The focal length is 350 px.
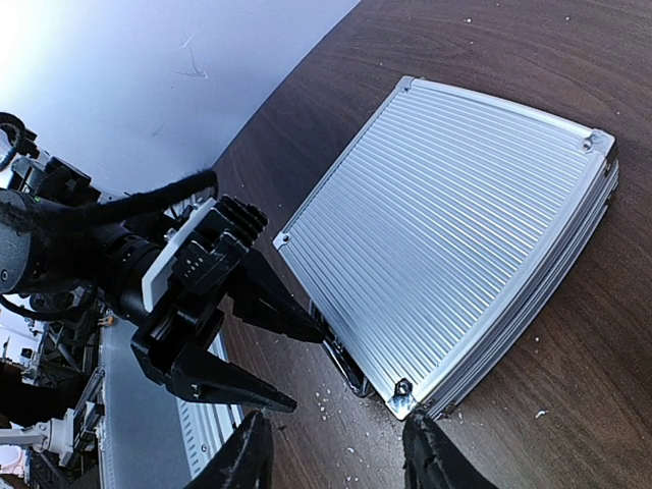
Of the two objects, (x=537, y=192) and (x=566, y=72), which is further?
(x=566, y=72)

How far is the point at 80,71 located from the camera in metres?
0.516

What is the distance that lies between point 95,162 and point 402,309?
75.1 cm

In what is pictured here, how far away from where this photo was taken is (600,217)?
178 millimetres

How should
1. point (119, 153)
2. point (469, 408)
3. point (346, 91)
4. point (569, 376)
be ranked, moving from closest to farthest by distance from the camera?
point (569, 376)
point (469, 408)
point (346, 91)
point (119, 153)

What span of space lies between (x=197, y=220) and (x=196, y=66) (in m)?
0.637

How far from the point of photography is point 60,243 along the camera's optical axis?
0.483 feet

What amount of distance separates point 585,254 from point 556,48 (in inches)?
8.83

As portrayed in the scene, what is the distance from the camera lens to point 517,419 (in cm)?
17.9

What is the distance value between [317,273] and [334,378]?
99mm

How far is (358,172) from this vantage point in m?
0.282

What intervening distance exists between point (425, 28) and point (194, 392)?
0.516m

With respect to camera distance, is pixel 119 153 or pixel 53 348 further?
pixel 53 348

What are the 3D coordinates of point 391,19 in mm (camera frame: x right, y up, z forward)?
(103, 376, 496)

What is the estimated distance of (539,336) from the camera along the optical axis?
0.631 feet

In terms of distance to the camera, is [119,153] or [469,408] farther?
[119,153]

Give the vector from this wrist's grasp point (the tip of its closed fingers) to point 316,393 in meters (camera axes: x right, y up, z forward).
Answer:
(-0.015, -0.082, 0.199)

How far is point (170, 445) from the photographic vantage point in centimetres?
40.5

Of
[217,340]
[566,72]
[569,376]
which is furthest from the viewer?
[217,340]

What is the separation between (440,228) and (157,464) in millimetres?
526

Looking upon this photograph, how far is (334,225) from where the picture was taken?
0.273 m

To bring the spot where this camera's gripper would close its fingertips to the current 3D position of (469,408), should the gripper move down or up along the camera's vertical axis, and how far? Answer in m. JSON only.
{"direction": "down", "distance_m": 0.058}

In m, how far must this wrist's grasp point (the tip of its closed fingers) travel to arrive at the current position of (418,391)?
0.096

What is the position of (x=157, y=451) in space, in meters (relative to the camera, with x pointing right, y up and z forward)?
(-0.270, -0.326, 0.422)

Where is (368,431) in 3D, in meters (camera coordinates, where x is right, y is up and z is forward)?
(0.029, -0.149, 0.243)

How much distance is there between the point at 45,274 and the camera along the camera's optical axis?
0.139 m

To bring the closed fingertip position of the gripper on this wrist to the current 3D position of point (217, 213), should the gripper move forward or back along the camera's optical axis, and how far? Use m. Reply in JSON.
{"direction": "forward", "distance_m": 0.046}
